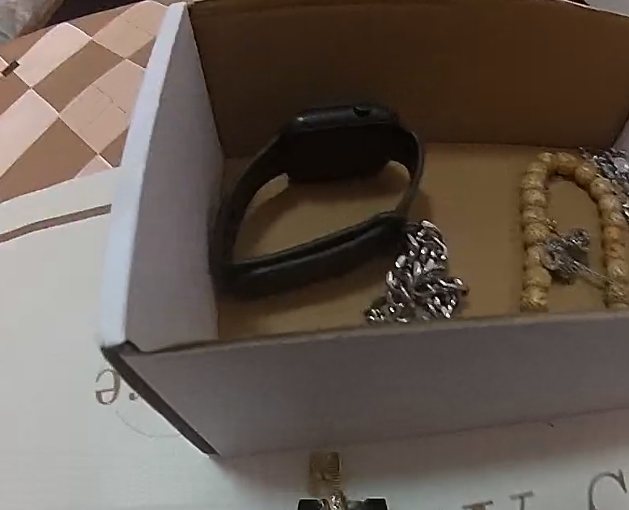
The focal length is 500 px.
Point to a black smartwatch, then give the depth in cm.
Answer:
[318, 200], 17.8 cm

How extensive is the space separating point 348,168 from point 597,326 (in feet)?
0.374

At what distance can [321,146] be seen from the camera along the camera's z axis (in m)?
0.165

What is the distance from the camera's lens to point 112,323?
72 mm

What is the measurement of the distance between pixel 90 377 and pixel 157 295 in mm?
73

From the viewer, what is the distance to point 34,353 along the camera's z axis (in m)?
0.150

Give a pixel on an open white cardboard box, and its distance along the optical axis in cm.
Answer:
[456, 394], 10.0 cm

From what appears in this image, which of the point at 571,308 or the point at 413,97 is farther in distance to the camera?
the point at 413,97

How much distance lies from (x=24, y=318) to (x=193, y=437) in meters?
0.094

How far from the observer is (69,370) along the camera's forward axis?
0.145 m

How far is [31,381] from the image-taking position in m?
0.144

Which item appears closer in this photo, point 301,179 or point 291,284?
point 291,284

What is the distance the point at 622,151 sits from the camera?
188 mm

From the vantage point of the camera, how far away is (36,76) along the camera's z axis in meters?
0.258

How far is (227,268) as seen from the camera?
0.473 ft

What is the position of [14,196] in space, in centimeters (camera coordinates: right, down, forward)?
(-13.4, -3.5, 19.6)

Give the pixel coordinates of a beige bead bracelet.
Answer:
(577, 232)

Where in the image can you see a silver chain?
[419,276]

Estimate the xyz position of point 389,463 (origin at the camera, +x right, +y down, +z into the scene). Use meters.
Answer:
(0.021, 0.056, 0.125)

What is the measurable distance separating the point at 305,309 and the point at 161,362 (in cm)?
8.1

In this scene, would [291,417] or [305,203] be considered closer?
[291,417]
